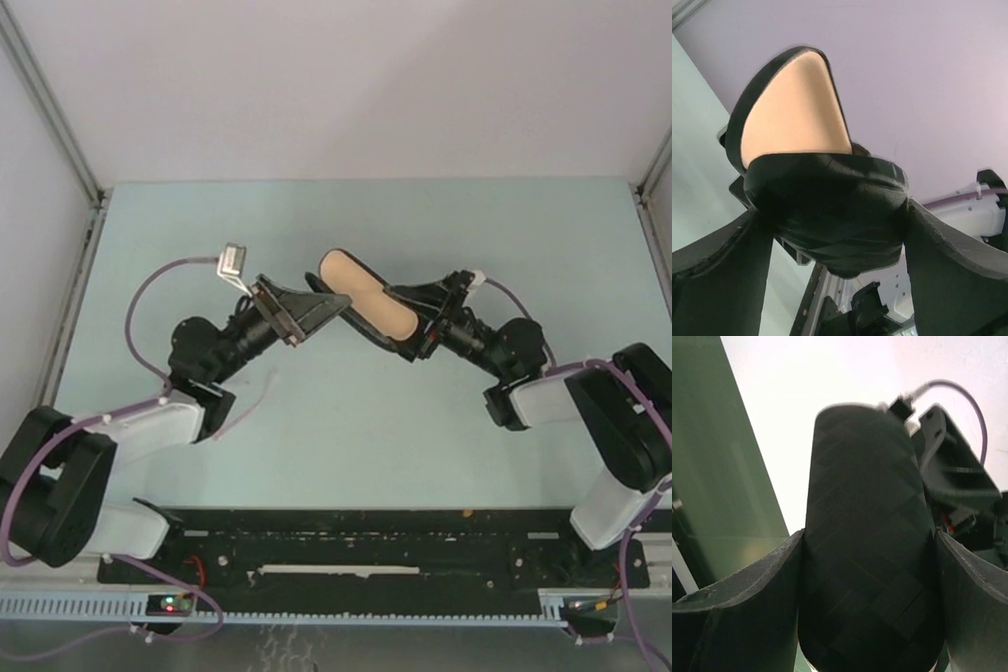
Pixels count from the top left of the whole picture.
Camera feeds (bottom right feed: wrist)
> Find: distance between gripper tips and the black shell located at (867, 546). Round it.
3 centimeters
